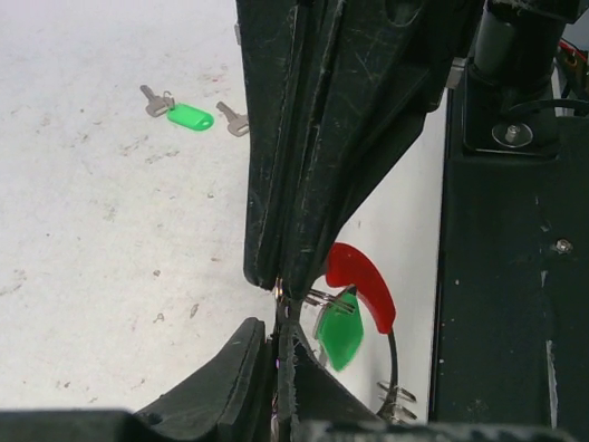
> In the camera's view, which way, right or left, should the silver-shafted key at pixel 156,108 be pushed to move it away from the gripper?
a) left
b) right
a)
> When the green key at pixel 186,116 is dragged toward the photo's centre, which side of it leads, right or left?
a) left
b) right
b)
